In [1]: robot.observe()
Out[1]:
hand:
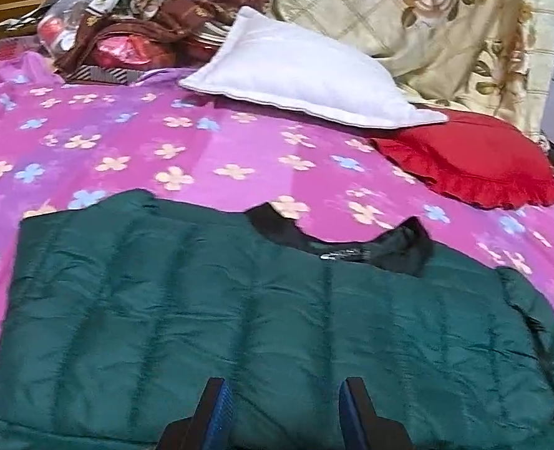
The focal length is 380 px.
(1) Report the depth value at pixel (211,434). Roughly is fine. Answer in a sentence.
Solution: Pixel (211,434) appears at a camera distance of 8 centimeters.
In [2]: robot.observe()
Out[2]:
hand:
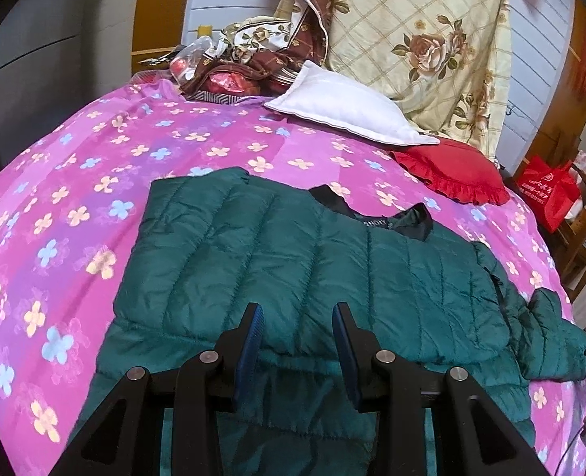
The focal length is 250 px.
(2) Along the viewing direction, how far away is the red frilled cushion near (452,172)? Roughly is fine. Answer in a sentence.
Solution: The distance between the lens and the red frilled cushion near (452,172) is 47 centimeters.
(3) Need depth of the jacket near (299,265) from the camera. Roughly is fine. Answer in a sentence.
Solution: The range from the camera to the jacket near (299,265) is 19 centimeters.
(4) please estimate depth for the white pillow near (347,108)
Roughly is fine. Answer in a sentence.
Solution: The depth of the white pillow near (347,108) is 54 centimeters.
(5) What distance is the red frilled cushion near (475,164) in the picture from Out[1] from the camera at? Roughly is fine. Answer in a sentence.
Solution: The range from the camera to the red frilled cushion near (475,164) in the picture from Out[1] is 54 centimeters.
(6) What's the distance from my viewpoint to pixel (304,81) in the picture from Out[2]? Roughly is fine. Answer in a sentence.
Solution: The camera is separated from pixel (304,81) in the picture from Out[2] by 62 centimeters.
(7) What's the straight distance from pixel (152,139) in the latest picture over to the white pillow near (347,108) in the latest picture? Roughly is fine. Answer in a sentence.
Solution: The distance separating pixel (152,139) in the latest picture and the white pillow near (347,108) in the latest picture is roughly 45 centimeters.
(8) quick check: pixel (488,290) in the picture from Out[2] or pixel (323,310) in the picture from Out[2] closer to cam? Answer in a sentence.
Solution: Of pixel (323,310) in the picture from Out[2] and pixel (488,290) in the picture from Out[2], the one nearer the lens is pixel (323,310) in the picture from Out[2].
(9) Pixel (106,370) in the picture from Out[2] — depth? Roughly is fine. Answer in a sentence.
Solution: Pixel (106,370) in the picture from Out[2] lies at roughly 12 centimeters from the camera.
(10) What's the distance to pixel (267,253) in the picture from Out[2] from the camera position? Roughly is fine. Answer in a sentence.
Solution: Pixel (267,253) in the picture from Out[2] sits 20 centimeters from the camera.
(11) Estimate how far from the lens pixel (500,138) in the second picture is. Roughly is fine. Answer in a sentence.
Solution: Relative to the camera, pixel (500,138) in the second picture sits at a depth of 80 centimeters.
